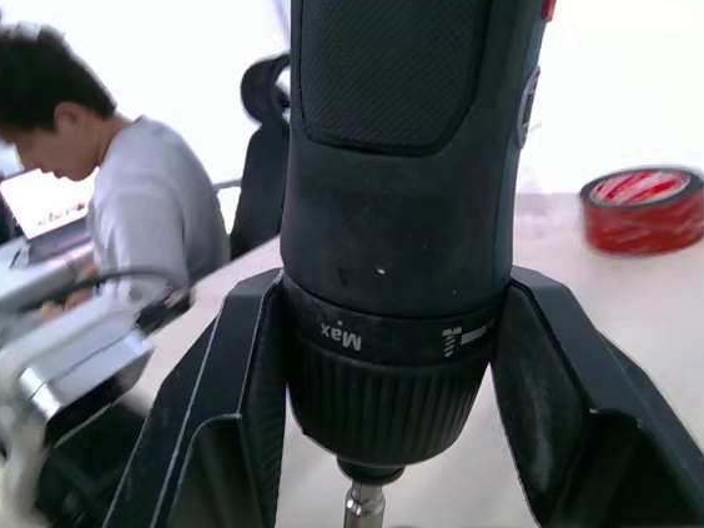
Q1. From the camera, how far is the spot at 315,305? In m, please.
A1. 0.076 meters or so.

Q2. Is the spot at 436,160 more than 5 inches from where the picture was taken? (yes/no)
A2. No

